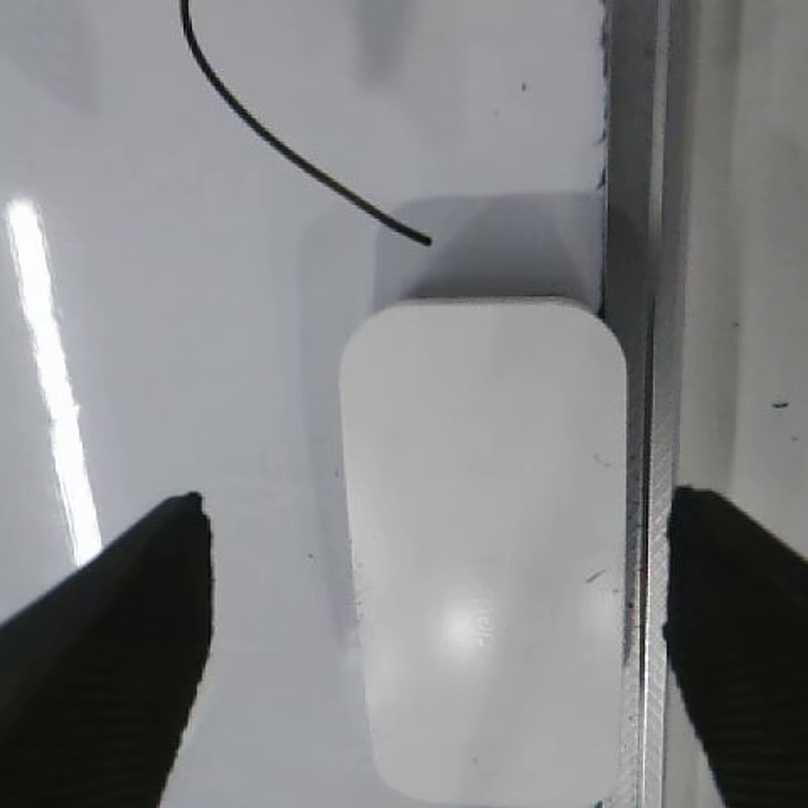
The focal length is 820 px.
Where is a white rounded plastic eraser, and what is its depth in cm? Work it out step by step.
Location: (485, 408)
Edge pixels: (352, 553), (621, 553)
Apparent size = 621 - 352 = 269 px
Physical size ≈ 6.1 cm
Distance from the camera = focal length × physical size / apparent size = 820 × 6.1 / 269 = 18.6 cm
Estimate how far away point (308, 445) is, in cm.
21.6
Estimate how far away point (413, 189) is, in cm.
19.0
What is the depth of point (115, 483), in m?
0.23
